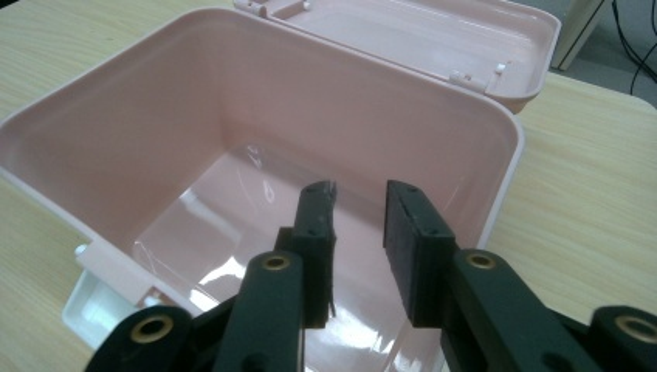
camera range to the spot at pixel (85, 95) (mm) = 185
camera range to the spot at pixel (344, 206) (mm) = 280
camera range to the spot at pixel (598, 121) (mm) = 342
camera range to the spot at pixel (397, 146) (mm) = 230
